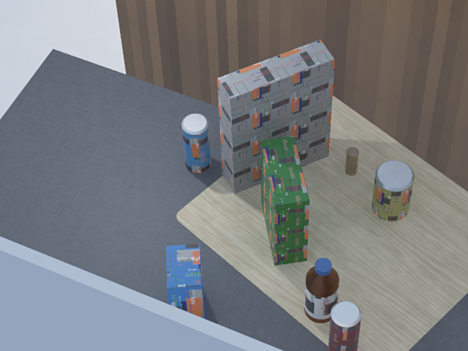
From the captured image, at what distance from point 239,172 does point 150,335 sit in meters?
0.707

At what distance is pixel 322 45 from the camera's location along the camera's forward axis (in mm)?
2296

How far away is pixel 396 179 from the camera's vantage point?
233.7 cm

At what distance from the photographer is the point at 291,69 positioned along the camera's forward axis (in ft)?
7.424

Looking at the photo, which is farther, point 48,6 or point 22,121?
point 48,6

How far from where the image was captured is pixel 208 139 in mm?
2430

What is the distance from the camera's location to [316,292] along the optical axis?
2196 mm

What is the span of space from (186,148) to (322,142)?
27.3 cm

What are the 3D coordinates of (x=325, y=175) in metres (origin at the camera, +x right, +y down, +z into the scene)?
(0.185, -0.001, 2.484)

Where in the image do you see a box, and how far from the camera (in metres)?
(284,200), 2.202 metres

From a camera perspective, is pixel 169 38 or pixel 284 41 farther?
pixel 169 38

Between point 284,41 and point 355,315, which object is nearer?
point 355,315

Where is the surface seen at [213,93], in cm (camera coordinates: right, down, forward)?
(-5.2, -20.5, 306.5)

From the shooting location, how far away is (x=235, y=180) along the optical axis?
2.425 meters

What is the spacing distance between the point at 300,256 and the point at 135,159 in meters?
0.415

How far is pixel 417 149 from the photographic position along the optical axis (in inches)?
113.26

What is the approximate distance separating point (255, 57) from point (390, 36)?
38.4cm

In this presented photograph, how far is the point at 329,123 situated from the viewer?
2425 millimetres
